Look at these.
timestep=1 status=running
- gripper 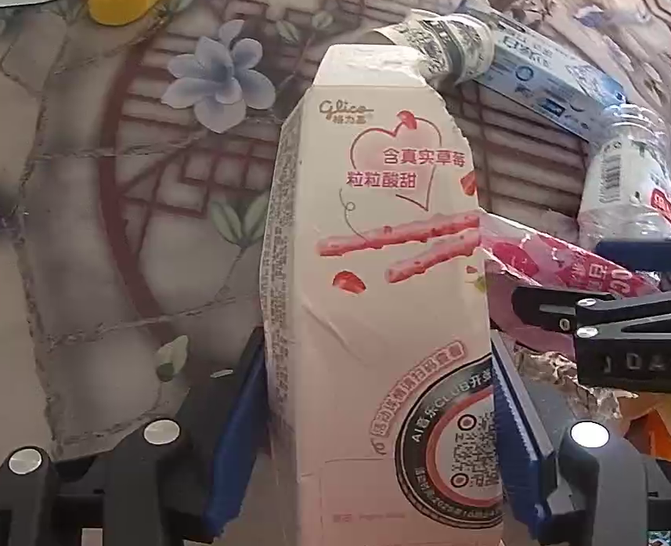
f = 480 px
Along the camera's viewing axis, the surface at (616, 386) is 4.9 inches out.
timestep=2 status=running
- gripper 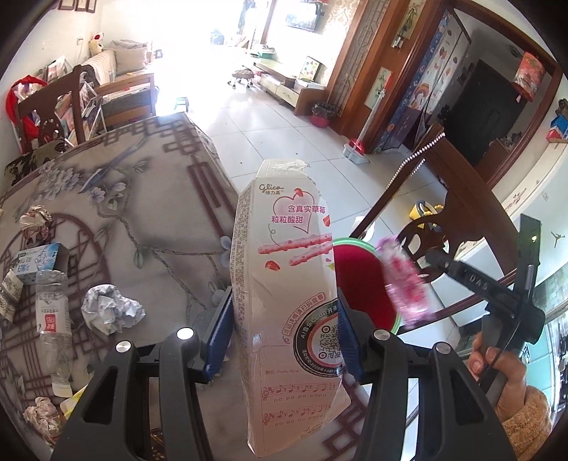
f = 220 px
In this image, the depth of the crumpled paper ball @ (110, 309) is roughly 6.9 inches.
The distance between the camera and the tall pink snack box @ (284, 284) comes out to 3.6 inches.
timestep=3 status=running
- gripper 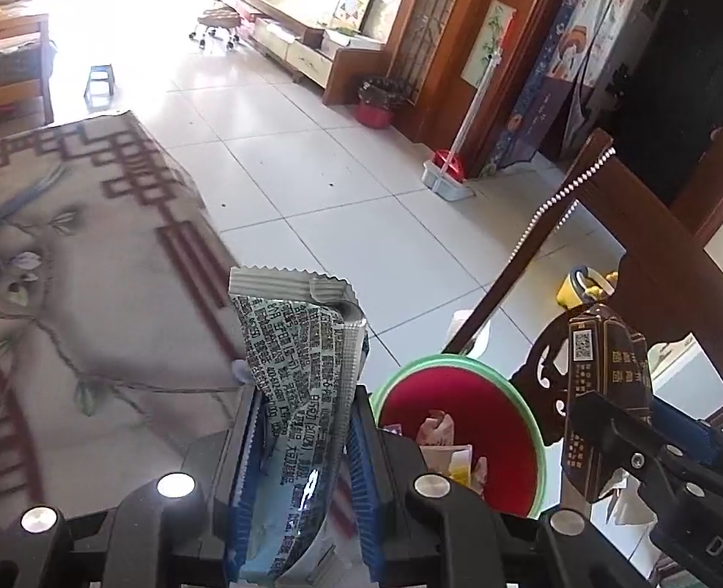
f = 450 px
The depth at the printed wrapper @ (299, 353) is 4.2 inches.
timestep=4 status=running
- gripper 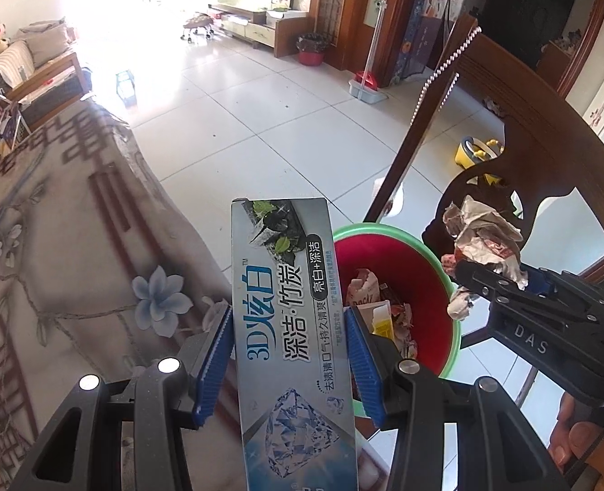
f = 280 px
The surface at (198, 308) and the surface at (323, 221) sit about 5.8 inches from each other.
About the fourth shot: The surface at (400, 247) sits 15.0 inches from the camera.
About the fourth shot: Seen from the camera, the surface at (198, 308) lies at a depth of 8.6 inches.
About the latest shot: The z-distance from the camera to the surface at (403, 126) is 64.7 inches.
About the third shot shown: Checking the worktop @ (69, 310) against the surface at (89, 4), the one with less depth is the worktop @ (69, 310).
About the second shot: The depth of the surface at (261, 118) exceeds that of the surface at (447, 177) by 65.1 inches.
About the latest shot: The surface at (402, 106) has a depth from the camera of 69.9 inches.
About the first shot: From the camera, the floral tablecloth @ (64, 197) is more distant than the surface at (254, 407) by 4.8 inches.
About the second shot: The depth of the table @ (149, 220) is 11.6 inches.
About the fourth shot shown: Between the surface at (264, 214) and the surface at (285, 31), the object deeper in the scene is the surface at (285, 31).
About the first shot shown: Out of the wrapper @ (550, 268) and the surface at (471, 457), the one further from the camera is the wrapper @ (550, 268).
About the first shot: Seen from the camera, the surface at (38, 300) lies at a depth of 7.8 inches.
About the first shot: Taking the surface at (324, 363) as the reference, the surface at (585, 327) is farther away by 1.7 inches.
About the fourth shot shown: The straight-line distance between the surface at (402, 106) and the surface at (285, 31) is 45.1 inches.
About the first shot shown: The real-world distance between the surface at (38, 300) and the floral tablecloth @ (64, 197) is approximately 2.2 inches.
